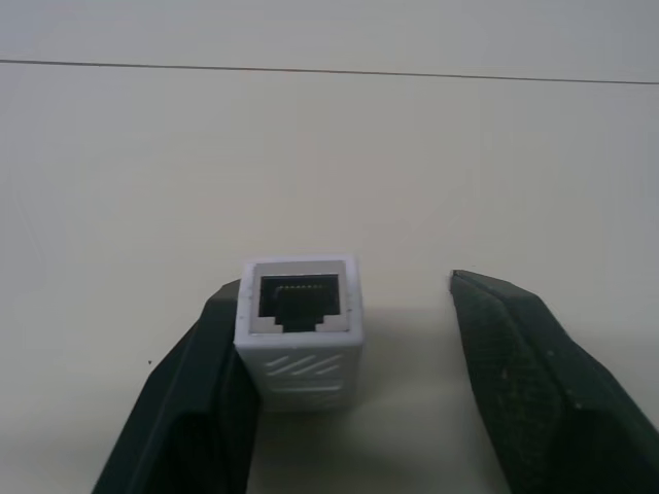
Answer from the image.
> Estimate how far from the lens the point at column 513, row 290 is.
7.7 cm
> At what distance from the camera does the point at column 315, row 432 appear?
8.5 cm
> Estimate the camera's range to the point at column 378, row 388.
8.9 cm
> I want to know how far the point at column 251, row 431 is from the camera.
7.4 cm
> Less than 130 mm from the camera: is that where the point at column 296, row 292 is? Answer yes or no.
Yes
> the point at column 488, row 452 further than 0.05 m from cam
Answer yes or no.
Yes
